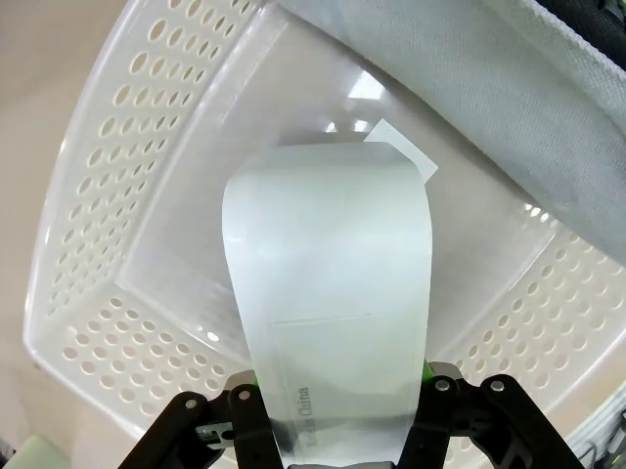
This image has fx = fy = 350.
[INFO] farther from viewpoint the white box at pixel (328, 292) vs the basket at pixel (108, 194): The basket.
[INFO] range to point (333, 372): 8.6 cm.
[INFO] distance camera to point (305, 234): 7.2 cm.
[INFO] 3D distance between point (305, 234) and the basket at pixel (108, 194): 11.0 cm.
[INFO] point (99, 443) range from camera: 26.4 cm.
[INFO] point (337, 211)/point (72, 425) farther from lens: Point (72, 425).
